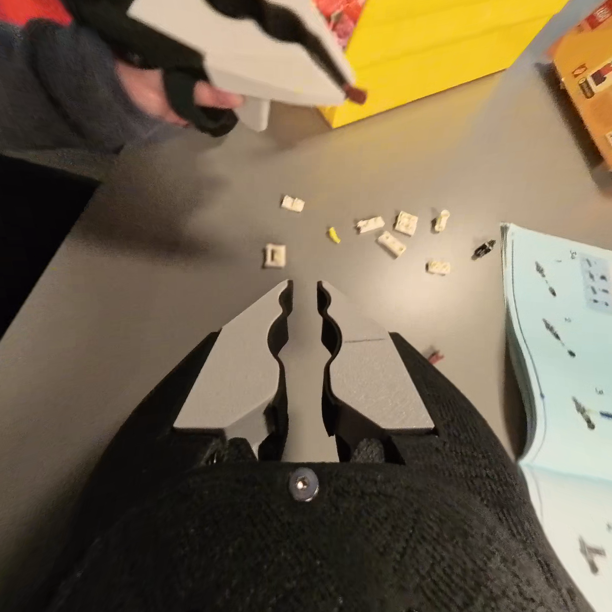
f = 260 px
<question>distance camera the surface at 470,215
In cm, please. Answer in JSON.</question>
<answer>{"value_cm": 23.2}</answer>
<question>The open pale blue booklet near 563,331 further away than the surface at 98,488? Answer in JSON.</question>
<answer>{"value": true}</answer>
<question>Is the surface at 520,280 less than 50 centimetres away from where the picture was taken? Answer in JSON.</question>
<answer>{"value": true}</answer>
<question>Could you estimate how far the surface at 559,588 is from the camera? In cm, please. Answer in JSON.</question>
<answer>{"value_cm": 4.1}</answer>
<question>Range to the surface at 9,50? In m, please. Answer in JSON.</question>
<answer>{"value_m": 0.160}</answer>
